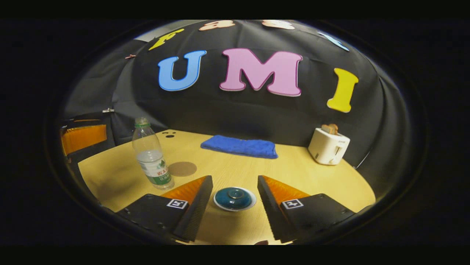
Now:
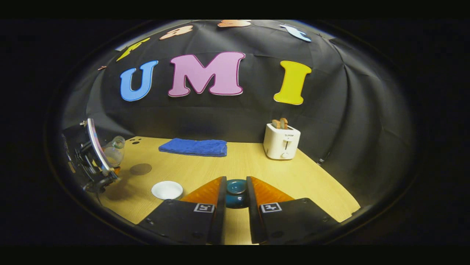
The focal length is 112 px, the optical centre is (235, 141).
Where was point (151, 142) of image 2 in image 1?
[189, 138]
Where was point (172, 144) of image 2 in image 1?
[216, 142]
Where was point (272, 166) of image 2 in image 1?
[321, 170]
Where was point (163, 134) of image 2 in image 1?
[203, 130]
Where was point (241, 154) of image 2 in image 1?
[290, 157]
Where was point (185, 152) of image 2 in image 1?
[235, 153]
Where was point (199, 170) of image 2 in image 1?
[255, 174]
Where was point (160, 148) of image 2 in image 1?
[202, 145]
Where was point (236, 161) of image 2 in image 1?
[288, 164]
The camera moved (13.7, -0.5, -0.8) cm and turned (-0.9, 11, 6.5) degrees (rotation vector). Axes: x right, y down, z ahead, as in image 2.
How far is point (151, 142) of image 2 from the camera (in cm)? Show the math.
In image 1: (189, 138)
Lens distortion: too large to triangulate
Estimated depth ≈ 52.9 cm
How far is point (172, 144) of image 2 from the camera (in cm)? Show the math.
In image 1: (216, 142)
Lens distortion: too large to triangulate
Estimated depth ≈ 50.1 cm
